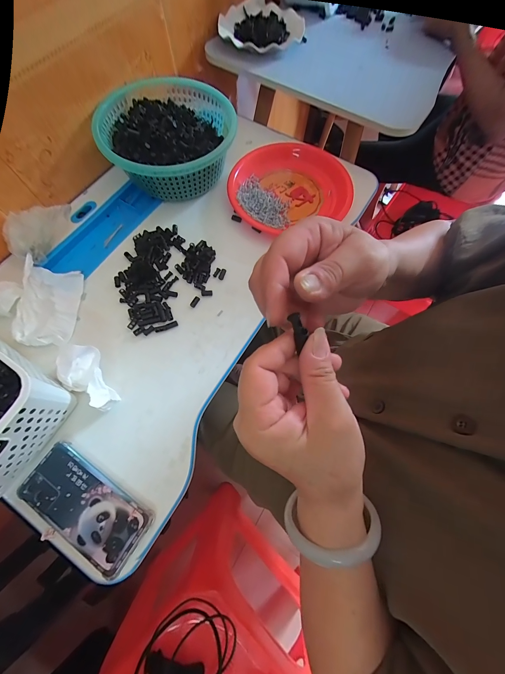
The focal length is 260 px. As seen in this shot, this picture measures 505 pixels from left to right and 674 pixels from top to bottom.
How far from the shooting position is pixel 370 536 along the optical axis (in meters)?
0.183

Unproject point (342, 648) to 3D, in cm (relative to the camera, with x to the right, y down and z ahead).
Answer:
(6.6, 22.8, 19.3)

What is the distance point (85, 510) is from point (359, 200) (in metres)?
0.841

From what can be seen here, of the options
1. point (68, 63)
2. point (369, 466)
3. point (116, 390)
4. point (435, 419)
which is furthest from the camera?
point (68, 63)

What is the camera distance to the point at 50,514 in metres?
0.326

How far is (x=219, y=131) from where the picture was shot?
1.811ft

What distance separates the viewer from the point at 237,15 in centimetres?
69.7

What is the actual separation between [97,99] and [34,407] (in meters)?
0.562

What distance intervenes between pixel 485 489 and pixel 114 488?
1.240ft

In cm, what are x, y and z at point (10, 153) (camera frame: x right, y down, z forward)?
(-38.8, -29.4, 42.1)

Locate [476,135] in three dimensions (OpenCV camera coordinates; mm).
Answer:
(622, -558, 728)

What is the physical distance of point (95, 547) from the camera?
313mm

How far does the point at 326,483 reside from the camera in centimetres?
15.1

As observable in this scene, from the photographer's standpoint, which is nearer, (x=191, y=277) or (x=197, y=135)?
(x=191, y=277)

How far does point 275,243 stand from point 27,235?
49.1cm

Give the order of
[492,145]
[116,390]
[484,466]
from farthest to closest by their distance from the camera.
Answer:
1. [492,145]
2. [116,390]
3. [484,466]

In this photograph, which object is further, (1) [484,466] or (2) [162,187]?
(2) [162,187]

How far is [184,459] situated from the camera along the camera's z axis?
0.354 metres

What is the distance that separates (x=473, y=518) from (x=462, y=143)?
3.320ft

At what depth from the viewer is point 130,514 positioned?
1.062 ft

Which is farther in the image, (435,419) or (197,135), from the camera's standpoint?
(197,135)

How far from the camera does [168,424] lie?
1.215 feet

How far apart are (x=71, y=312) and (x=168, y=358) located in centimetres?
18.3
